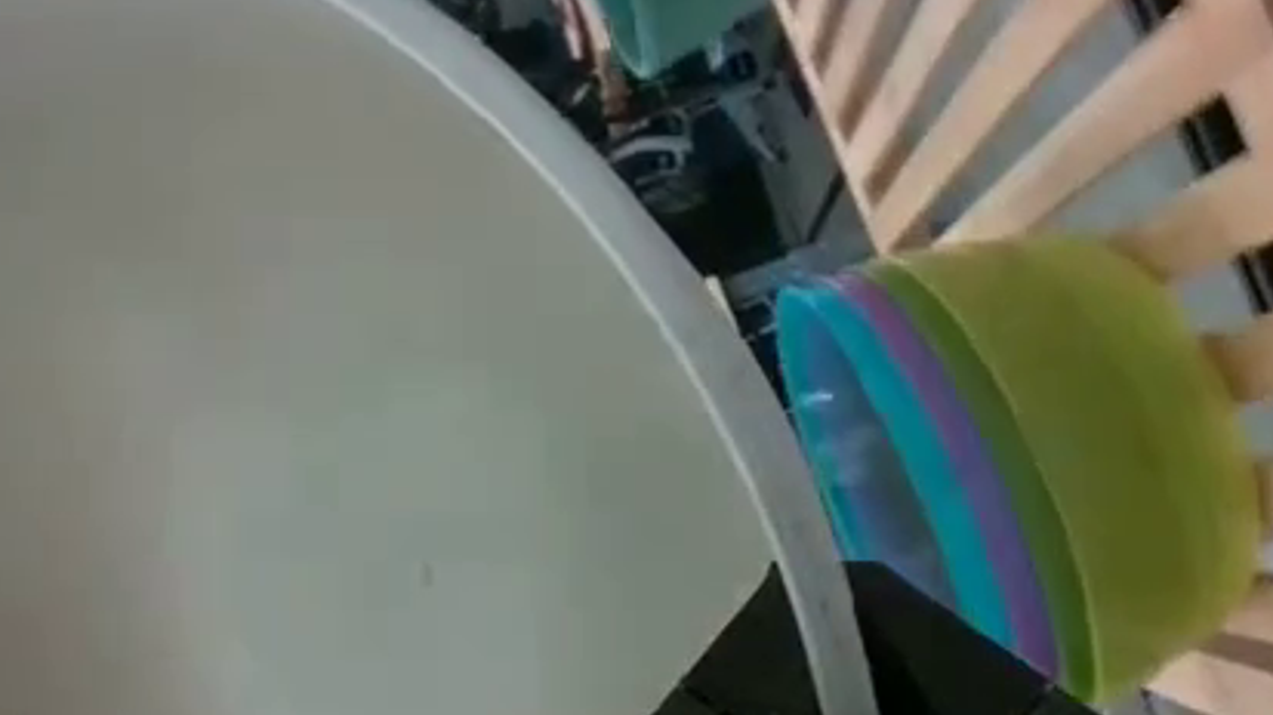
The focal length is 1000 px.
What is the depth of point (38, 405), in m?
0.136
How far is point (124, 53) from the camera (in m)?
0.107
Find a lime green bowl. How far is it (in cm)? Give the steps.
Location: (1080, 337)
Opposite edges: (1028, 242), (1198, 642)
Size in the image = sqrt((1198 - 1028)**2 + (642 - 242)**2) = 435 px
Real size ~ 9.0 cm
Depth = focal length * real size / size in the image = 1000 * 9.0 / 435 = 20.7 cm
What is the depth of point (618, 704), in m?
0.124
